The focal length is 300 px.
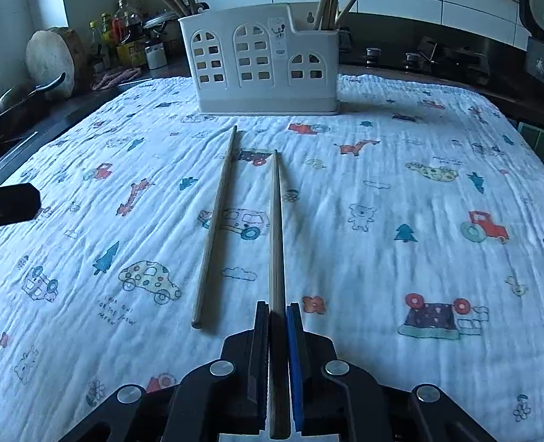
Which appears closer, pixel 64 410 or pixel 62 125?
pixel 64 410

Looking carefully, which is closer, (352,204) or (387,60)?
(352,204)

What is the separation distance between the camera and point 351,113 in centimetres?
34.8

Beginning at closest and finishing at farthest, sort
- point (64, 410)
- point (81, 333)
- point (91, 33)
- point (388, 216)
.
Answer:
point (64, 410) < point (81, 333) < point (388, 216) < point (91, 33)

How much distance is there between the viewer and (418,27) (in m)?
0.842

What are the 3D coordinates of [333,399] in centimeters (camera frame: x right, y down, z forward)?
(1.7, 4.8, 6.9)

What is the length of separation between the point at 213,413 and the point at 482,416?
0.128 m

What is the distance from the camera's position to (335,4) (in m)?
0.248

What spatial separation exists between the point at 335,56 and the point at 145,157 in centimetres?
24.5

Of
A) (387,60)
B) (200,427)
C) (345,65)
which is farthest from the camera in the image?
(387,60)

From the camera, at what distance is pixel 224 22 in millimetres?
291

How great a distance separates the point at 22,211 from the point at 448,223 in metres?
0.264

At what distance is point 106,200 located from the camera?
0.253 m

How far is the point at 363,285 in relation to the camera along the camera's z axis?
0.161 metres

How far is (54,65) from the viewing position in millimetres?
712

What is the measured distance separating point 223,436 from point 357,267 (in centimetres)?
11.9

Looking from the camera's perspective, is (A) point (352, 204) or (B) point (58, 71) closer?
(A) point (352, 204)

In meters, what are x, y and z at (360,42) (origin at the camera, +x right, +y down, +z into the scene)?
(0.319, -0.656, 0.908)

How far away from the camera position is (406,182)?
0.755ft

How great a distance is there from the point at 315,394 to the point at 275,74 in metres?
0.339

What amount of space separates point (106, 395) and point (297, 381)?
11.4cm

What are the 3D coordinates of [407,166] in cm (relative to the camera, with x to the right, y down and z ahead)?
(12.2, -5.1, 24.7)

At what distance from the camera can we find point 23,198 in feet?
0.348
